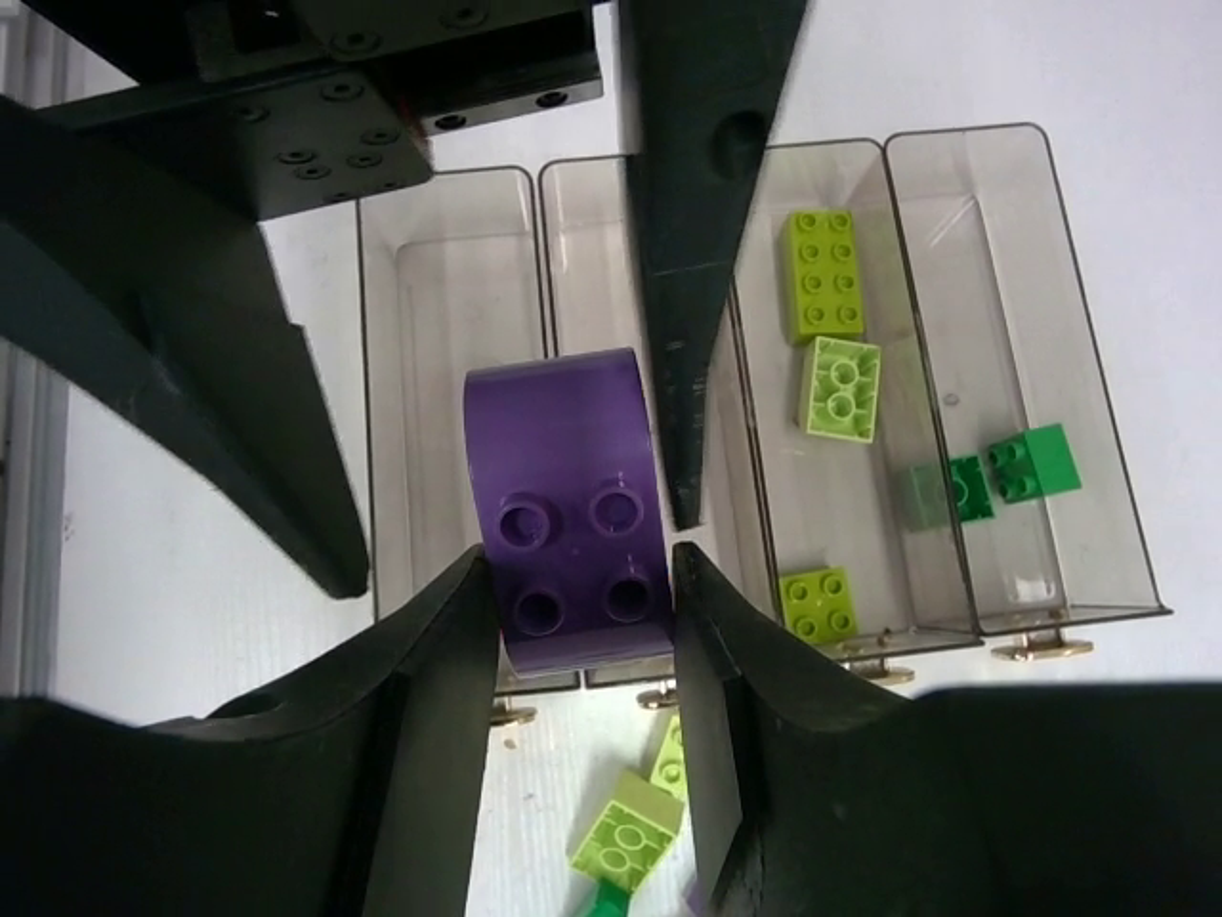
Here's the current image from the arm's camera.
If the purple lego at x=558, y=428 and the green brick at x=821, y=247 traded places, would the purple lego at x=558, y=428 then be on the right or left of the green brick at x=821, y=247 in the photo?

right

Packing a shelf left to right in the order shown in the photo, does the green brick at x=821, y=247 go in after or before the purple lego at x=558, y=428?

after

